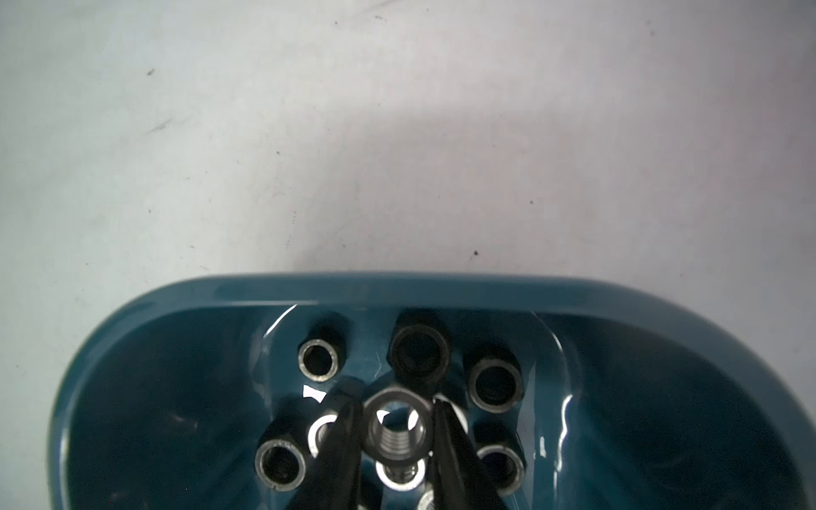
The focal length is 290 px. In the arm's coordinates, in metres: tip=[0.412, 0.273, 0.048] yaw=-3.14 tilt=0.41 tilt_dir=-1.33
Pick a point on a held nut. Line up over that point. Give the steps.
Held nut: at (397, 426)
Where the gripper would land: (403, 418)
Offset right in the image ≈ -0.003 m
Offset up in the image ≈ -0.005 m
Image right, in the arm's axes = (cos(yaw), sin(yaw)) = (cos(-3.14), sin(-3.14)) = (-1.000, -0.002)
Image up, in the arm's axes = (-sin(yaw), cos(yaw)) = (0.002, -1.000)
Move = offset right × image right + offset up × image up = -0.003 × (-1.000, -0.002) + (-0.005) × (0.002, -1.000) = (0.003, 0.005) m
Goal = tip + move = (0.412, 0.273) + (0.003, 0.005) = (0.415, 0.278) m
Distance to move = √(0.003² + 0.005²) = 0.006 m
Lined up before the move (within 0.02 m)? 0.006 < 0.02, so yes
